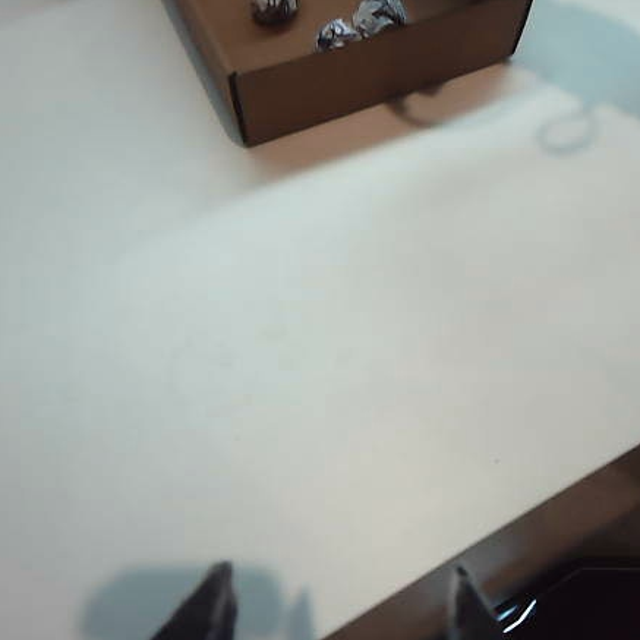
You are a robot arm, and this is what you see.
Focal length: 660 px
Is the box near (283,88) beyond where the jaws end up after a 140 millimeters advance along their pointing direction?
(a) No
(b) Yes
b
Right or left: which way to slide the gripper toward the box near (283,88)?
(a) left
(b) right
a
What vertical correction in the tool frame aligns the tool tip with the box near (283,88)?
up: 11 millimeters
